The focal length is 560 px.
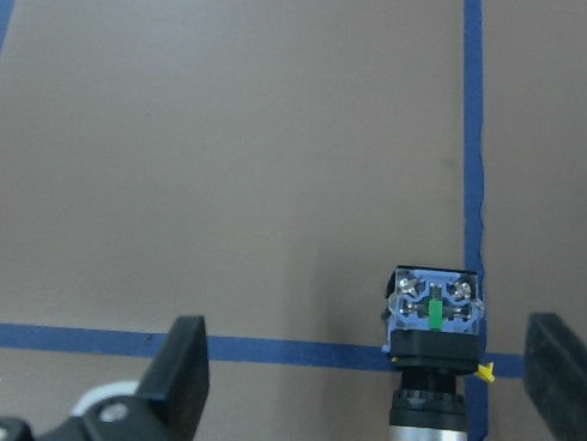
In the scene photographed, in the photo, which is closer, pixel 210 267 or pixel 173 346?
pixel 173 346

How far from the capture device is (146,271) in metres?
0.250

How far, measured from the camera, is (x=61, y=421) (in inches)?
9.24

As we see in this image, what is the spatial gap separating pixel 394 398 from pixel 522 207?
108 millimetres

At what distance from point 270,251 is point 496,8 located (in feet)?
0.568

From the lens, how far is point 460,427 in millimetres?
205

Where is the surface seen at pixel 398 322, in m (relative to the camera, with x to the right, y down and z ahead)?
(0.040, 0.039, 0.215)

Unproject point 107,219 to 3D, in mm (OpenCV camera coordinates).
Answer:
(-84, 0, 257)

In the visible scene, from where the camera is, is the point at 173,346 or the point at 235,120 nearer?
the point at 173,346

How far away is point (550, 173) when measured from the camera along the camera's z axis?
26.0 centimetres

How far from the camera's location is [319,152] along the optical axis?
0.264 metres

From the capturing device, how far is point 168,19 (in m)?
0.284

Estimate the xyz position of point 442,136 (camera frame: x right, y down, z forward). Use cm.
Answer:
(7.2, -4.1, 26.5)

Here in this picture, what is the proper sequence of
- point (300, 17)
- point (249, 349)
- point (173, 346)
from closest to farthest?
point (173, 346) < point (249, 349) < point (300, 17)

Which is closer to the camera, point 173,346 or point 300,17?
point 173,346

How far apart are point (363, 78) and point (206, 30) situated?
8.3 cm

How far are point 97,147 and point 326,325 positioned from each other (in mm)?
134

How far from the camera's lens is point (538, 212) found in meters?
0.255

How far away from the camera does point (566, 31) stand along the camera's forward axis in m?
0.280

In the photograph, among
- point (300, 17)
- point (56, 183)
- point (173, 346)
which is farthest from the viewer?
point (300, 17)

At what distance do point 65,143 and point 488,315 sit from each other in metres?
0.209

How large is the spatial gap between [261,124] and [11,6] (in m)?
0.144

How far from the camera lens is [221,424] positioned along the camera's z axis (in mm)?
233
